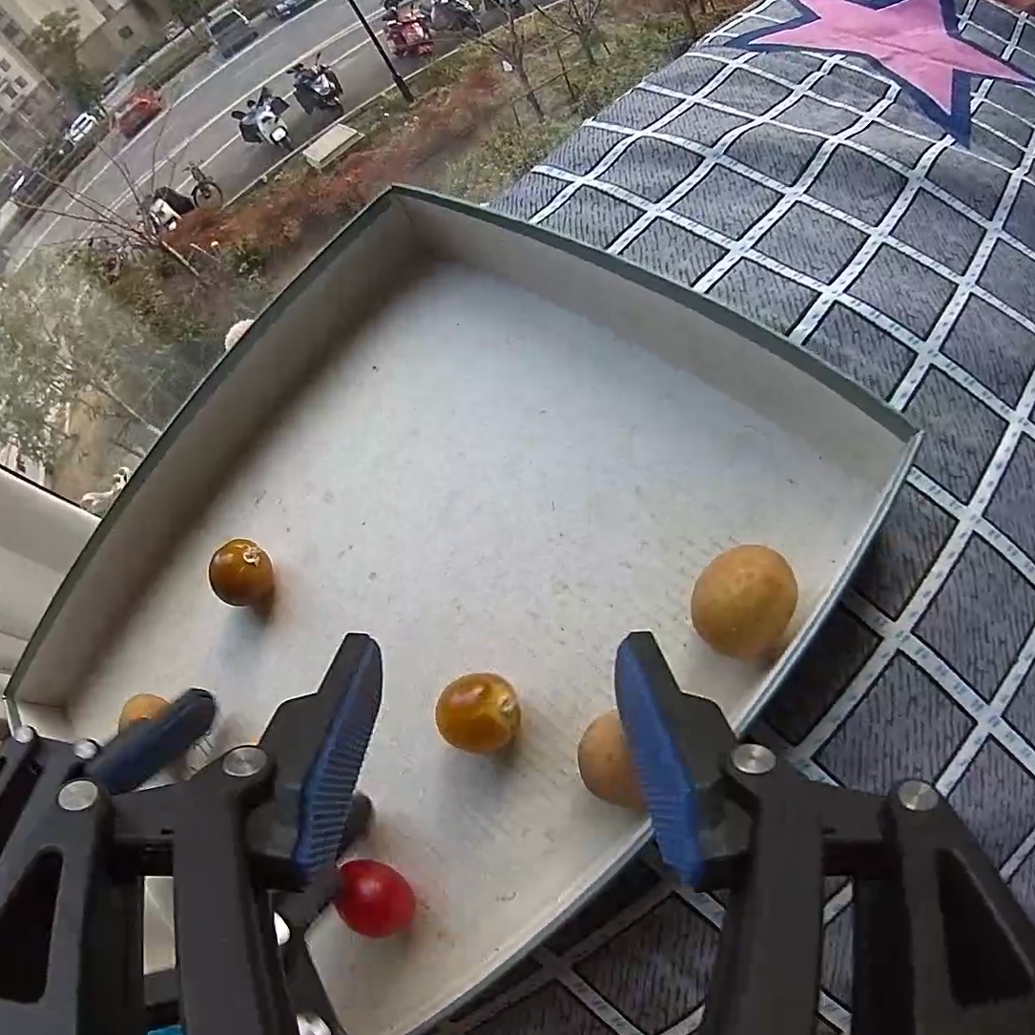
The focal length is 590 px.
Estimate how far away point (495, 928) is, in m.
0.129
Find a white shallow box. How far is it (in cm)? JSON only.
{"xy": [905, 437], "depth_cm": 11.6}
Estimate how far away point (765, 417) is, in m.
0.160
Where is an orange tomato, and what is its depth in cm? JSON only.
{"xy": [476, 713], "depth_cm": 14.0}
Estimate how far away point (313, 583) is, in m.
0.189
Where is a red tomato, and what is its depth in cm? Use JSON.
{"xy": [373, 897], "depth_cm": 12.7}
